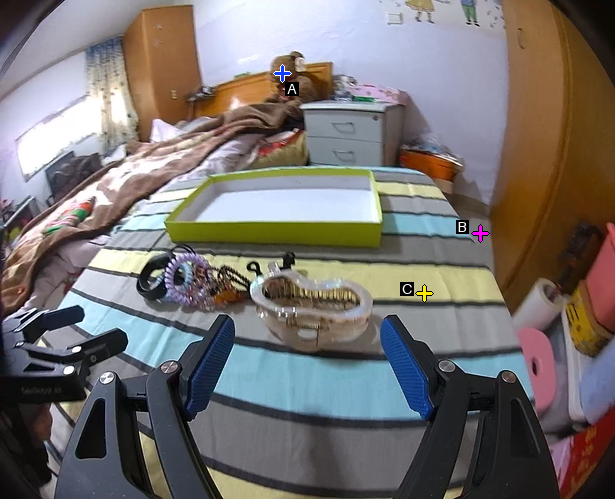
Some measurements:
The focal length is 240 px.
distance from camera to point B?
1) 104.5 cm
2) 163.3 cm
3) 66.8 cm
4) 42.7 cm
1) 104.5 cm
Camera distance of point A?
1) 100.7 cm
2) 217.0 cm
1) 100.7 cm
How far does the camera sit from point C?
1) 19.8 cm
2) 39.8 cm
1) 19.8 cm
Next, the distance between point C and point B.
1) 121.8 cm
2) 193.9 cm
1) 121.8 cm
